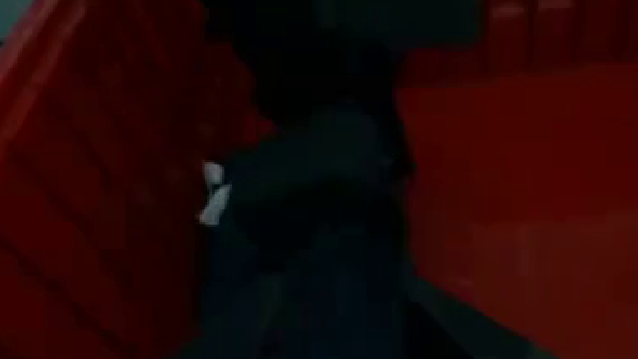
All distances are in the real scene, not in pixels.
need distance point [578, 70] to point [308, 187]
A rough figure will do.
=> Point [578, 70] and point [308, 187] sit about 326 millimeters from each other.
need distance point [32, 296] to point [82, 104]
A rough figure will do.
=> Point [32, 296] and point [82, 104] sit about 82 millimeters from each other.
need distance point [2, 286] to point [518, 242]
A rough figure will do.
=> Point [2, 286] and point [518, 242] sit about 278 millimeters from each other.
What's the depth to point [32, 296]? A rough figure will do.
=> The estimated depth of point [32, 296] from the camera is 182 millimeters.
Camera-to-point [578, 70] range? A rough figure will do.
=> Point [578, 70] has a depth from the camera of 433 millimeters.
